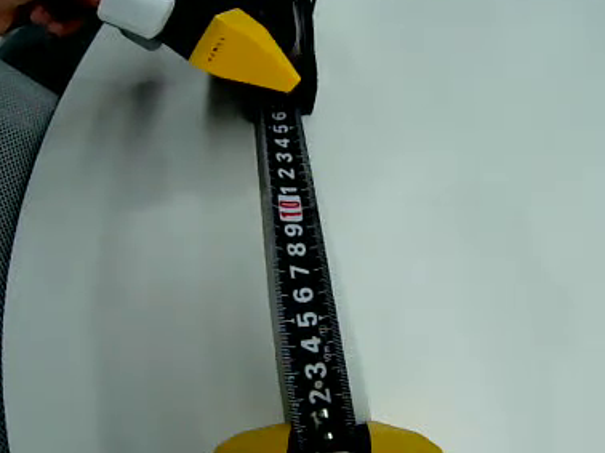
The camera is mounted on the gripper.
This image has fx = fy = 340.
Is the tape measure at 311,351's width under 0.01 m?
no

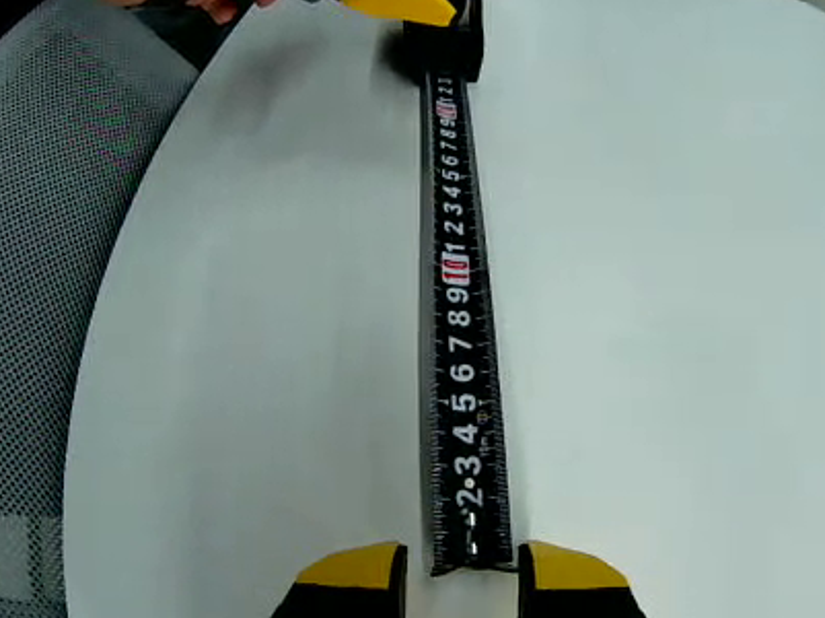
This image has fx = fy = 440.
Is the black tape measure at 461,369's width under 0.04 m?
yes

